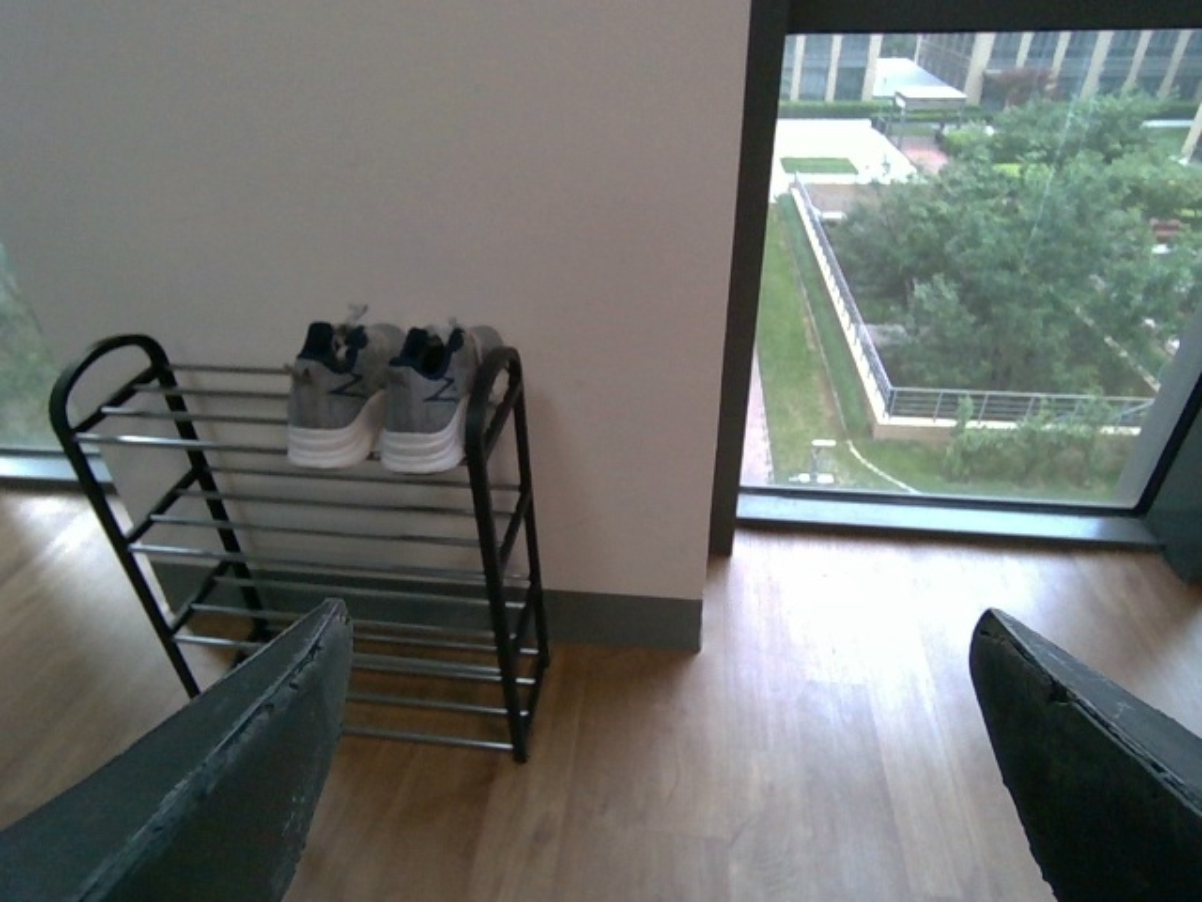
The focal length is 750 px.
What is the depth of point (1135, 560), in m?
1.30
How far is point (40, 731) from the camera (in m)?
1.13
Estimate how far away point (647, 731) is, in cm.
102.6
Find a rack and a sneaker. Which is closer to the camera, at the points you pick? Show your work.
Rack: pixel (231, 540), depth ≈ 94.2 cm
Sneaker: pixel (340, 371), depth ≈ 71.7 cm
Comparison: 71.7 < 94.2
Closer to the camera: sneaker
